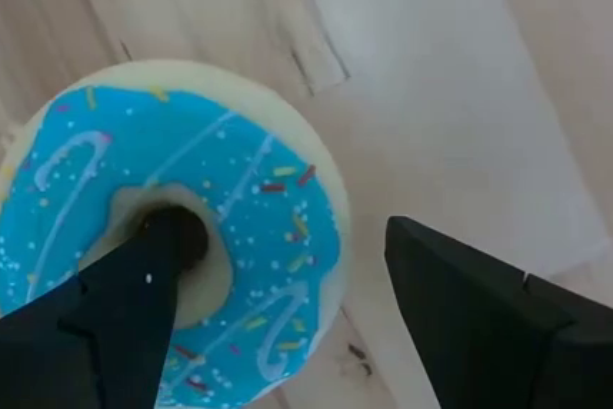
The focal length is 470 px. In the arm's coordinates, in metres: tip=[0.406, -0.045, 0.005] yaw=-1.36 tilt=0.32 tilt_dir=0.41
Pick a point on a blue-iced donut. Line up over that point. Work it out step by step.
Blue-iced donut: pixel (122, 136)
Spot straight below the gripper: (285, 236)
Offset right in the image ~ -0.033 m
Offset up in the image ~ 0.022 m
Image right, in the arm's axes = (cos(yaw), sin(yaw)) = (cos(-1.36), sin(-1.36)) = (0.209, -0.978)
Image up, in the arm's axes = (-sin(yaw), cos(yaw)) = (0.978, 0.209)
Move = offset right * image right + offset up * image up = -0.033 * (0.209, -0.978) + 0.022 * (0.978, 0.209) = (0.015, 0.037) m
Goal = tip + move = (0.406, -0.045) + (0.015, 0.037) = (0.421, -0.008) m
Length of the move = sqrt(0.015**2 + 0.037**2) = 0.040 m
Already lined up (within 0.02 m)? 0.040 >= 0.02, so no
